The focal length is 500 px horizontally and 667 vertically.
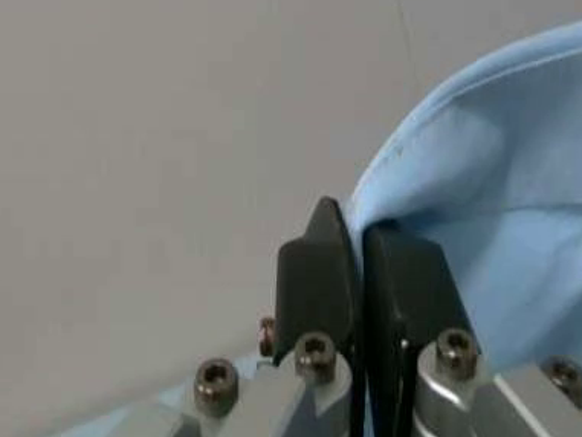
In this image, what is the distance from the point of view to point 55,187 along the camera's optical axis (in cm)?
53.4

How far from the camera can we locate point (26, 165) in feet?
1.727

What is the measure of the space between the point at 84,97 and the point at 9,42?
7.9 centimetres

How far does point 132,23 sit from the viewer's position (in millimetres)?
506

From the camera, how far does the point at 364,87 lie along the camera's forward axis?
53.9 cm

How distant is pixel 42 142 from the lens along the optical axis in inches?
20.63

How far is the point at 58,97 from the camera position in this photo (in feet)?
1.696

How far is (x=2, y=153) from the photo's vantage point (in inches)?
20.55

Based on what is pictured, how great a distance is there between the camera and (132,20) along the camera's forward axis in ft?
1.655

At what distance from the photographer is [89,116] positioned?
52.3cm

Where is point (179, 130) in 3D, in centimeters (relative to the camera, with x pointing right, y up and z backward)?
(-12.1, 7.0, -53.7)

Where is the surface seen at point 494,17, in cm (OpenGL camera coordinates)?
(20.9, 15.5, -51.0)

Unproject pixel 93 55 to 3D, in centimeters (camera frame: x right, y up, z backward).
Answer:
(-20.1, 12.4, -51.0)
